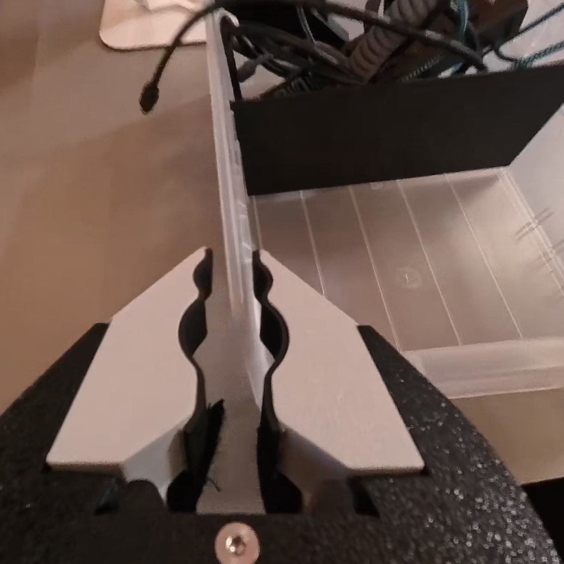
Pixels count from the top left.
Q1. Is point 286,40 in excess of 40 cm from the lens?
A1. Nope

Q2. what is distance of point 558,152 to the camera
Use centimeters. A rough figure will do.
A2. 30 cm

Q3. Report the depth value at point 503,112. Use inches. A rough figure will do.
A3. 9 in

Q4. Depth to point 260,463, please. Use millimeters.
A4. 186 mm

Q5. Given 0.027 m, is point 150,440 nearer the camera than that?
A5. Nope

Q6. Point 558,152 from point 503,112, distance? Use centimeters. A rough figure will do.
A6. 10 cm

